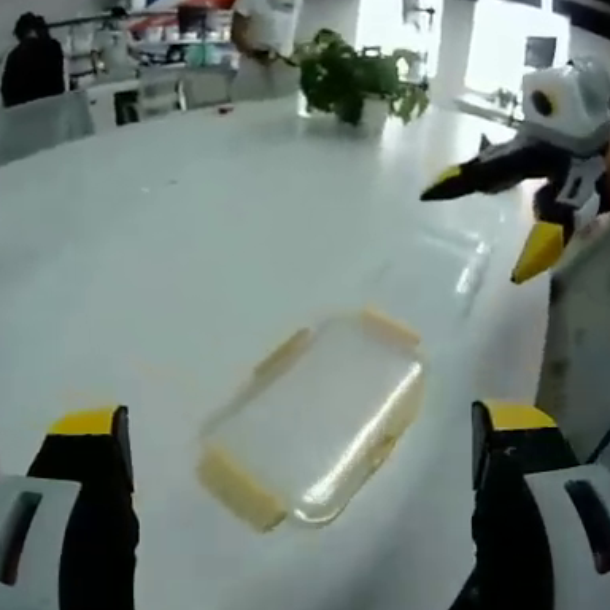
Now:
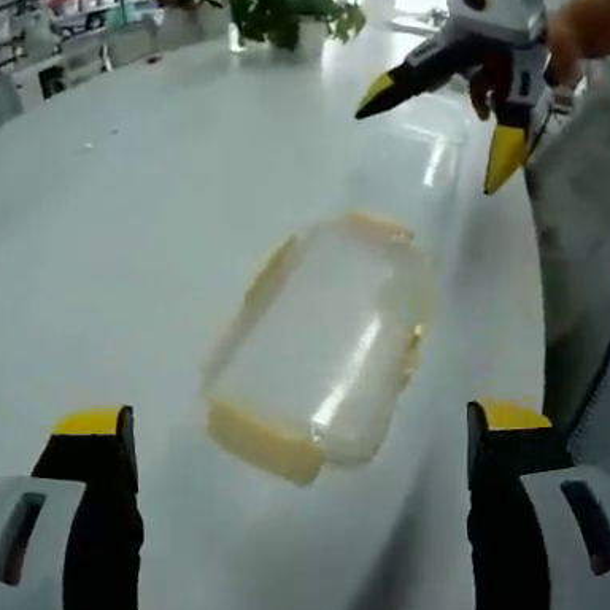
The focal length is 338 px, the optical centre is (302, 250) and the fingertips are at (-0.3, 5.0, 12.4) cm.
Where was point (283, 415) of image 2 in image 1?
[260, 474]
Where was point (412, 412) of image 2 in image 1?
[372, 496]
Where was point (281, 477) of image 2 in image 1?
[246, 520]
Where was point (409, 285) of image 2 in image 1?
[401, 387]
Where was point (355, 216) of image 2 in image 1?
[368, 315]
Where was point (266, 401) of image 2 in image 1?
[250, 459]
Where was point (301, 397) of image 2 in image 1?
[280, 465]
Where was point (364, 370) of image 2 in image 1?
[341, 454]
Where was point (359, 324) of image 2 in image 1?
[352, 415]
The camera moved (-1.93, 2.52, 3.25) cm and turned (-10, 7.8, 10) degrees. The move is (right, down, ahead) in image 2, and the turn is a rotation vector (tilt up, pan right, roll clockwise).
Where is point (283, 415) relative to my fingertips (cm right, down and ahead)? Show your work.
In image 1: (260, 474)
Lens distortion: too large to triangulate
Depth by eye: about 16.7 cm
Right of the camera: about -1.1 cm
Down from the camera: about 8.9 cm
From the fingertips = (right, down, depth) - fingertips = (-1.1, 8.9, 16.7) - (-0.3, 5.0, 12.4) = (-0.8, 3.9, 4.3) cm
If I closed now, would that point be between the fingertips? no
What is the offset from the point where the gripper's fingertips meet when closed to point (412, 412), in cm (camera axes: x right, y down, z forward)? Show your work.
In image 1: (372, 496)
Lens distortion: too large to triangulate
Depth by eye: about 16.8 cm
Right of the camera: about 6.2 cm
Down from the camera: about 9.1 cm
From the fingertips = (right, down, depth) - fingertips = (6.2, 9.1, 16.8) - (-0.3, 5.0, 12.4) = (6.5, 4.1, 4.4) cm
If I closed now, would that point be between the fingertips? no
